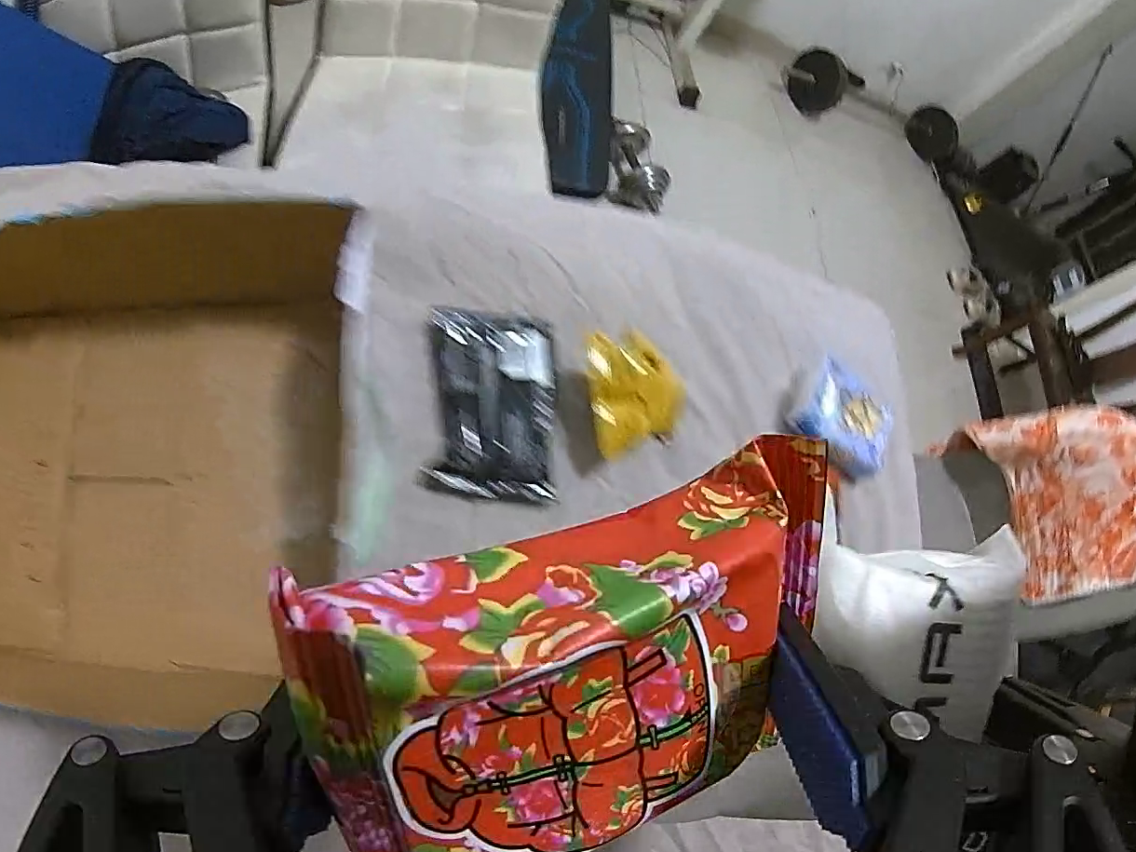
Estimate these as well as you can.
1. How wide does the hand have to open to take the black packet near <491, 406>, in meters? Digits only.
0.077
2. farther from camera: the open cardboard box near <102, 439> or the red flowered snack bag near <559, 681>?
open cardboard box
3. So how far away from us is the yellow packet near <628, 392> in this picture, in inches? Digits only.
14.3
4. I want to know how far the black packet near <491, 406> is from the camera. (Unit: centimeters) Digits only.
36.7
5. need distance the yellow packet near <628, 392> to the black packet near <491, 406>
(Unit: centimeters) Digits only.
8.9
